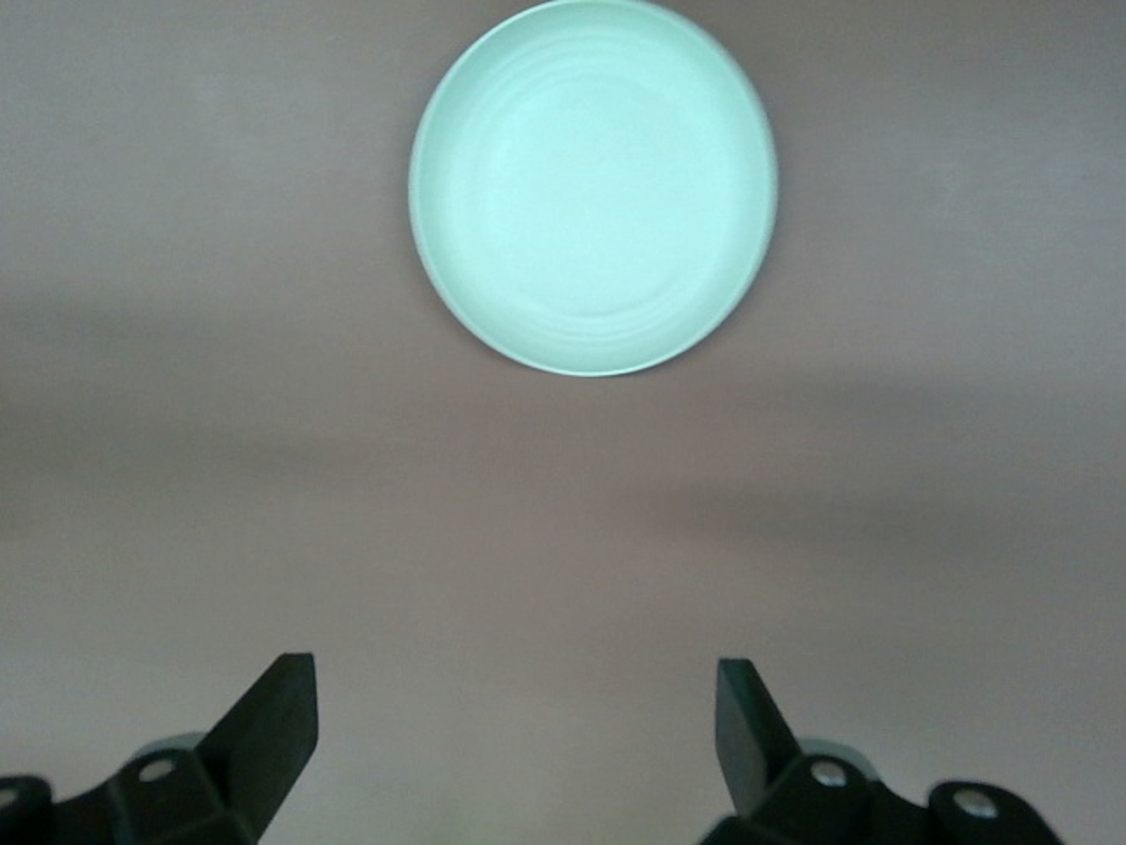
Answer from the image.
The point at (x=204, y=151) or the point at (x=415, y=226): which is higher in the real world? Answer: It's the point at (x=415, y=226).
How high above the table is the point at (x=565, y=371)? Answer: Its height is 1.6 centimetres.
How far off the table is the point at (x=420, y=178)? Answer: It's 1.6 centimetres up.
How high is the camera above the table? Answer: The camera is at 46.7 centimetres.
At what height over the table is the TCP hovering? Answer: I'd estimate 32.5 centimetres.
